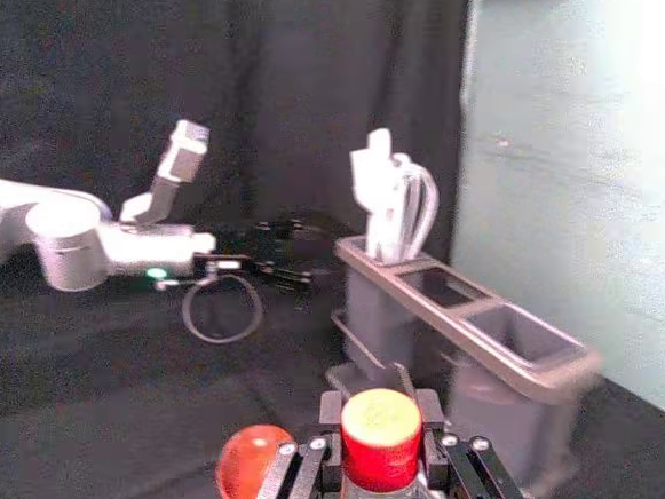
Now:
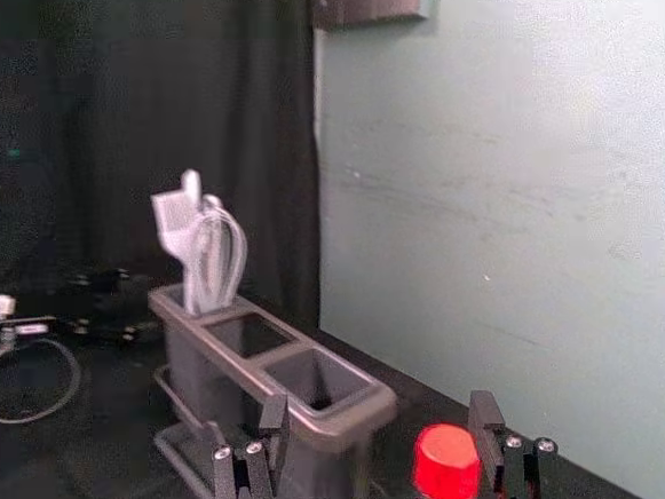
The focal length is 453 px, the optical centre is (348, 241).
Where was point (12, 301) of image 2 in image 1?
[214, 239]
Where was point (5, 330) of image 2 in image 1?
[209, 263]
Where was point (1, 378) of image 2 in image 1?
[195, 305]
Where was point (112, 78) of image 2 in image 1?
[279, 44]
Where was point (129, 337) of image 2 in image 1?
[306, 280]
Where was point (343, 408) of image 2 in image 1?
[553, 363]
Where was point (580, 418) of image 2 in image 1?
out of view
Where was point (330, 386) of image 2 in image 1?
[525, 343]
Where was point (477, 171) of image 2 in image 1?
[651, 143]
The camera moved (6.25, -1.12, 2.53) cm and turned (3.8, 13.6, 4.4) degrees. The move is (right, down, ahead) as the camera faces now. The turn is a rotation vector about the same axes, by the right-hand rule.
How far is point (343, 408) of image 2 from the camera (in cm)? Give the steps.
In image 1: (553, 363)
Lens distortion: small
With the camera's turn undone = (553, 363) rotated by (-3.8, -13.6, -4.4) degrees = (446, 374)
Shift in x = 446 − 343 = 103 px
Pixels from centre = 446 − 348 = 98 px
Depth = (focal length × move right − pixels from centre × move ahead) ÷ shift = (453 × 6.25 − 98 × 2.53) ÷ 103 = (2831.25 − 247.94) ÷ 103 = 2583.31 ÷ 103 = 25.1 cm
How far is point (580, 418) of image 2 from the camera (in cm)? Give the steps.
In image 1: out of view, so can't triangulate
Estimated depth ≈ 73.8 cm
